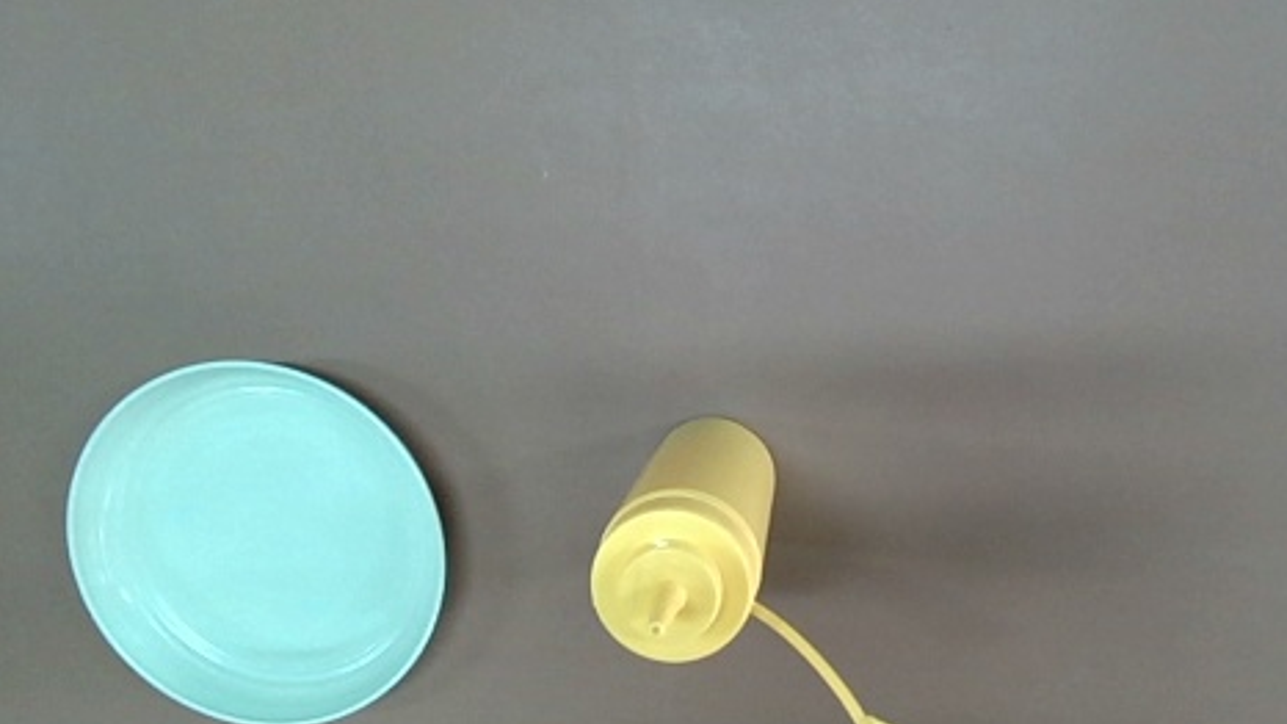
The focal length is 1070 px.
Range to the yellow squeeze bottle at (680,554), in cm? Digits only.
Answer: 39.0
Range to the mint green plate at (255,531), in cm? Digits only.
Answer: 56.7
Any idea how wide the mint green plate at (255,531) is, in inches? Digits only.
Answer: 7.8
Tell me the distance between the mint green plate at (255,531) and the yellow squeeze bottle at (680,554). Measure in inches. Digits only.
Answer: 11.9
